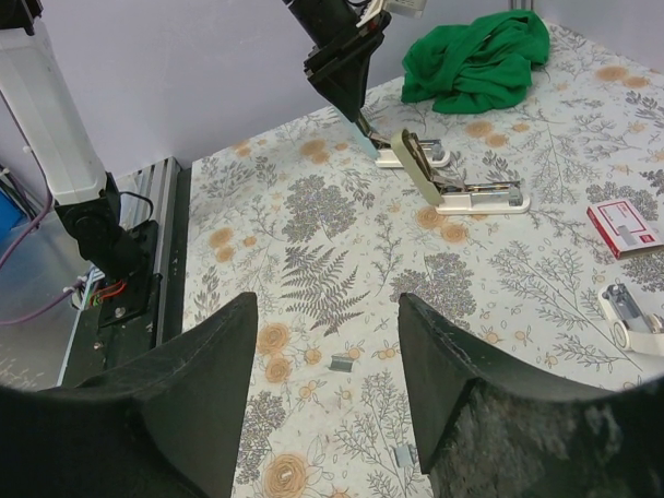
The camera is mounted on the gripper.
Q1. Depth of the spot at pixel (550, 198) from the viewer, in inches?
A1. 19.1 in

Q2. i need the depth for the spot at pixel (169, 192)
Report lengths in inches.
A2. 30.2 in

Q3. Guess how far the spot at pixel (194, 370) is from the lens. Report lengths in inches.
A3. 3.2 in

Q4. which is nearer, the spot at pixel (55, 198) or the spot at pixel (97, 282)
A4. The spot at pixel (55, 198)

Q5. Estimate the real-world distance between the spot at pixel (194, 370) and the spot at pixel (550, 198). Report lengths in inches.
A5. 19.5 in

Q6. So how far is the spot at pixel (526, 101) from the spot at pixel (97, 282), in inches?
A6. 27.4 in

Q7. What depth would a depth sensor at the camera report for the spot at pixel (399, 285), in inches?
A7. 18.4 in

